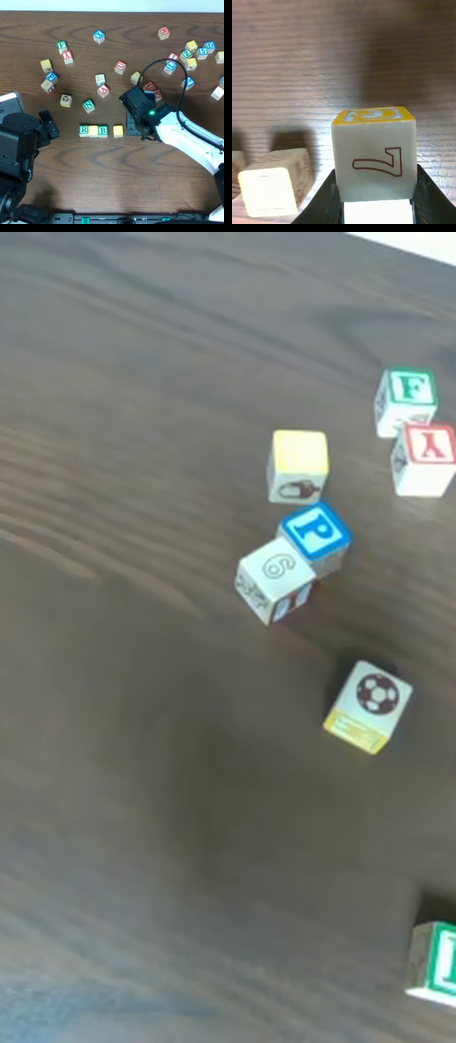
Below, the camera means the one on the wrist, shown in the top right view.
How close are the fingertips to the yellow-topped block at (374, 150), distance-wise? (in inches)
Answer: 1.0 inches
